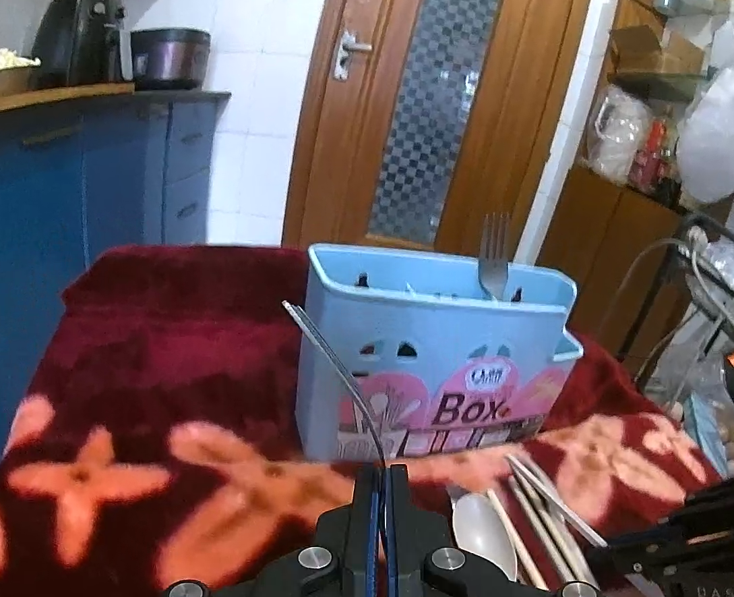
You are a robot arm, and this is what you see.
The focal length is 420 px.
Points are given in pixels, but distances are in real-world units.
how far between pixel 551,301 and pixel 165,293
13.4 inches
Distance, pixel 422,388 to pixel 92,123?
30.2 inches
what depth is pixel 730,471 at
14.3 inches
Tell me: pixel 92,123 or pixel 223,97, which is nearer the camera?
Pixel 92,123
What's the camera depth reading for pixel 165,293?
14.5 inches
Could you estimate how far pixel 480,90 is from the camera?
50.1 inches
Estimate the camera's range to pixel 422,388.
8.8 inches
